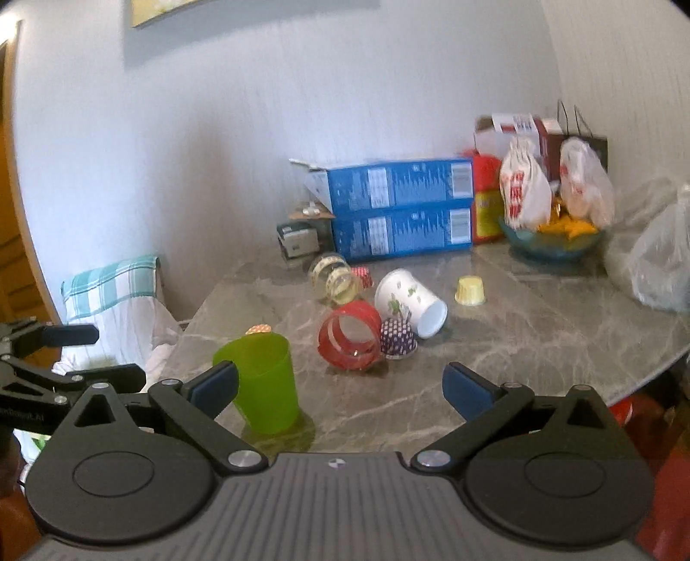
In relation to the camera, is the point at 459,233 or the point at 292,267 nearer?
the point at 459,233

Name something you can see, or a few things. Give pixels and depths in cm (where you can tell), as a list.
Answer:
- white printed cup [409, 302]: 39.5 cm
- green cup [263, 383]: 25.7 cm
- clear cup [334, 275]
- red cup [349, 335]: 44.0 cm

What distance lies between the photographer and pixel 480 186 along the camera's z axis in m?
0.657

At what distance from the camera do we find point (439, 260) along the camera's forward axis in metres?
0.653

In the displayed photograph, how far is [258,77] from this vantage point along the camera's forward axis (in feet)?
2.446

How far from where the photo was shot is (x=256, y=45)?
70.5cm

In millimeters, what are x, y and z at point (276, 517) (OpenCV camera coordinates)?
(-10, 36, 41)

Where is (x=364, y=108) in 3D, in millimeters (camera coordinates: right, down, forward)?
(64, -506, 805)

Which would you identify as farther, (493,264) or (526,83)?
(526,83)

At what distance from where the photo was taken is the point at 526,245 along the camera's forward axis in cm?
54.2

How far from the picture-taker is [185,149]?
2.645 feet

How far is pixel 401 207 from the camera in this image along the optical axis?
0.654 metres

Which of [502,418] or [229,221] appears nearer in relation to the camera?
[502,418]

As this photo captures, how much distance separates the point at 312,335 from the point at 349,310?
11.8 centimetres

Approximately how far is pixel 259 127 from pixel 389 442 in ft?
2.777

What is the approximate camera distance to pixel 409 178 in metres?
0.630

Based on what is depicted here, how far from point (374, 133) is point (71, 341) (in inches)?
33.98

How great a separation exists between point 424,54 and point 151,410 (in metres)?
1.030
